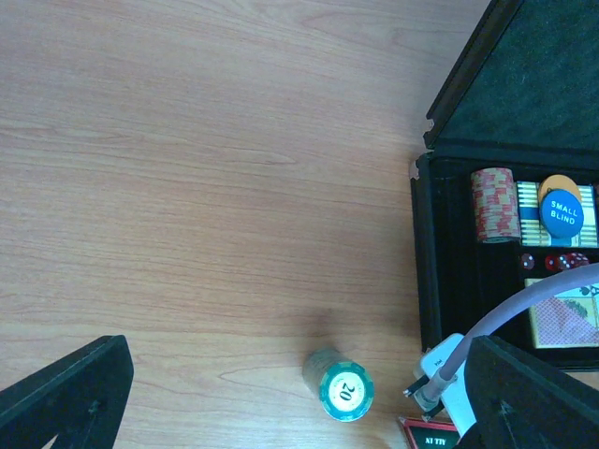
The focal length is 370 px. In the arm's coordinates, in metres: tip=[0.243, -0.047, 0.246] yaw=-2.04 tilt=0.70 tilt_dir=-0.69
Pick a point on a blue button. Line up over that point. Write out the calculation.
Blue button: at (562, 215)
Going straight down, the gripper lands at: (249, 331)
Gap right in the image ≈ 0.300 m
Gap up in the image ≈ 0.109 m
Image right, in the arm's axes = (cos(yaw), sin(yaw)) = (cos(-2.04), sin(-2.04)) = (-0.452, -0.892)
Image up, in the arm's axes = (-sin(yaw), cos(yaw)) = (0.892, -0.452)
Move = gap right * image right + gap up * image up = 0.300 * (-0.452, -0.892) + 0.109 * (0.892, -0.452) = (-0.038, -0.317) m
Target = tip + move = (0.243, -0.047) + (-0.038, -0.317) = (0.205, -0.364) m
Length of the move = sqrt((-0.038)^2 + (-0.317)^2) = 0.319 m
Lined up before the move (within 0.02 m)? 0.319 >= 0.02, so no
